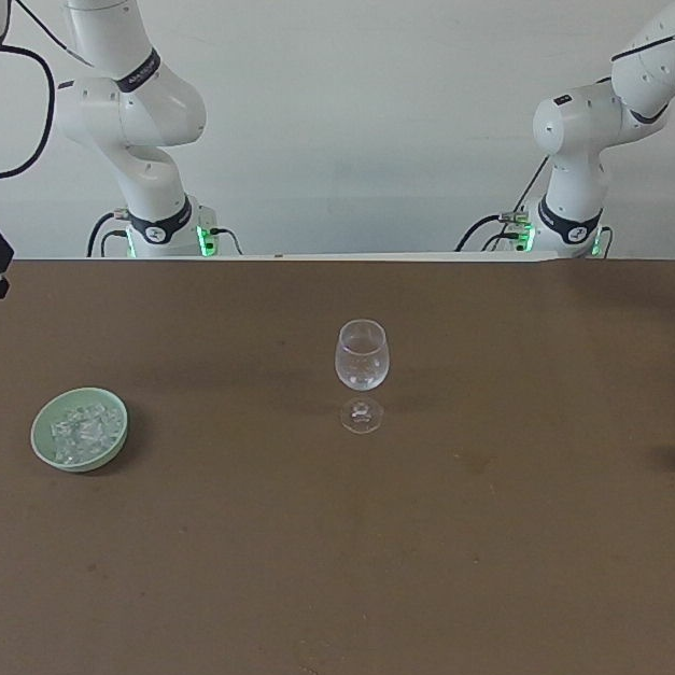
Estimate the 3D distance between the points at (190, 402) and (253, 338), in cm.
16.0
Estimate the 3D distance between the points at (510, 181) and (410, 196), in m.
0.284
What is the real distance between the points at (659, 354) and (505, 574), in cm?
49.3
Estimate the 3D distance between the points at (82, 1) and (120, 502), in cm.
71.0
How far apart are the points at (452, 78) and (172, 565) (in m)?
1.316
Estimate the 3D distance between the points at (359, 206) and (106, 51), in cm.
100.5
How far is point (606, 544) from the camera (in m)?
0.929
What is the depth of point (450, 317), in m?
1.170
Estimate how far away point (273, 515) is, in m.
0.943
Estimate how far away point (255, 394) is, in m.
1.066
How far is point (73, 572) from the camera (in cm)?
88.9
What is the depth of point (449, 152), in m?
1.778
